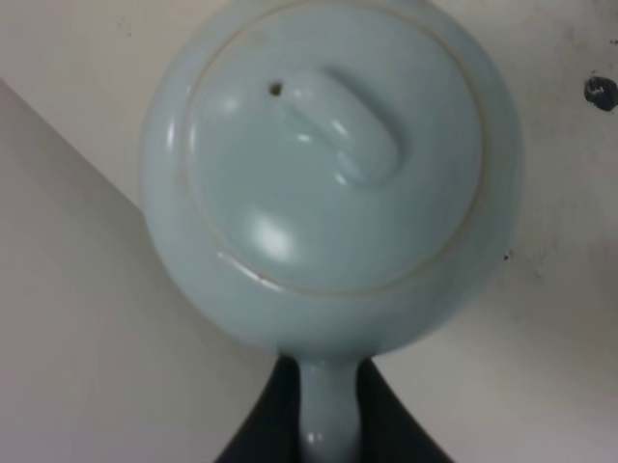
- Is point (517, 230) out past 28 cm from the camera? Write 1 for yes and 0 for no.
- 0
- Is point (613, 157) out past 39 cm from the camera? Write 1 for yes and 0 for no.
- 0
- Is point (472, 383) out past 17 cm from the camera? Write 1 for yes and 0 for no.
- 1
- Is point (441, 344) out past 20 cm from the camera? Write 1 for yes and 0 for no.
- 1
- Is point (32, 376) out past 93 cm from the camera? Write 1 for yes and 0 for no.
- 0
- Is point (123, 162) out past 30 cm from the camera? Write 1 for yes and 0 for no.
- 1
